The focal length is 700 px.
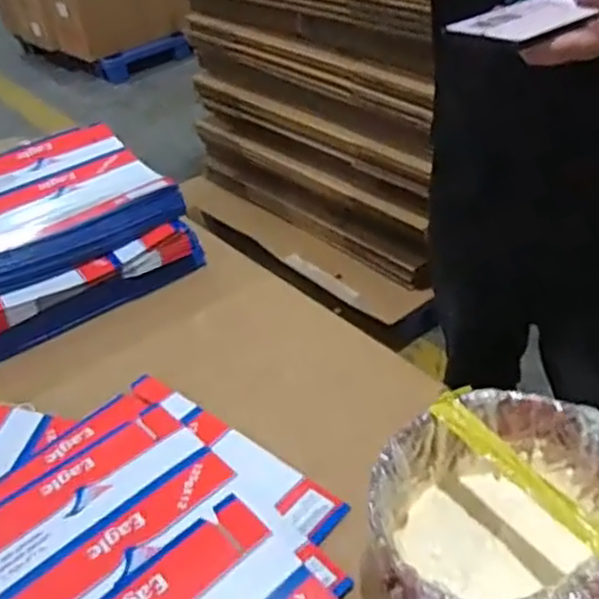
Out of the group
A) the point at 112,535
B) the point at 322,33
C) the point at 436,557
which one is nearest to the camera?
the point at 436,557

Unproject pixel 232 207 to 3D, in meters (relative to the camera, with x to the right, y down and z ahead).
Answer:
(-0.238, -0.327, 2.461)

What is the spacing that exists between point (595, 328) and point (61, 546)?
682mm

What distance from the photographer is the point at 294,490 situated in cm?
66.1

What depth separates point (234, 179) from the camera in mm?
2435

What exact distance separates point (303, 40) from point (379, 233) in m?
0.573

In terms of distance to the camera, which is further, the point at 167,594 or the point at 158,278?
the point at 158,278

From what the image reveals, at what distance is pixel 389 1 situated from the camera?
1.543 meters

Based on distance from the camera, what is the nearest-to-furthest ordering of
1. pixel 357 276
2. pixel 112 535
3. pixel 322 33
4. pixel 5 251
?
pixel 112 535
pixel 5 251
pixel 322 33
pixel 357 276

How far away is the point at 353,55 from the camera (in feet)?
5.920

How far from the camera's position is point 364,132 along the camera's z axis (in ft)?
5.881

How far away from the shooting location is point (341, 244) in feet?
6.895

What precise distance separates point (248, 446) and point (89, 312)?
30.6 centimetres

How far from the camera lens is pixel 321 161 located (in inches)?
78.81

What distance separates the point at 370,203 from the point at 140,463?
52.93 inches

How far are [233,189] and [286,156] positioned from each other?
1.227 ft

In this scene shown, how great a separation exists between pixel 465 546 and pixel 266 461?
8.21 inches

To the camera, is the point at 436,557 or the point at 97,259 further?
the point at 97,259

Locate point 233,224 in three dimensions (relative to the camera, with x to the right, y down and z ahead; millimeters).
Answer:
(-233, -265, 2444)

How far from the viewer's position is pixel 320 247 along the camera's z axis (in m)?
2.139

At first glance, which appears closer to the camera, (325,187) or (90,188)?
(90,188)

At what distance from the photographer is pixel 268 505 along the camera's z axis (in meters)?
0.647

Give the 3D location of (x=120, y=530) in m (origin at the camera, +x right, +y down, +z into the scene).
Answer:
(-0.162, 0.208, 0.644)
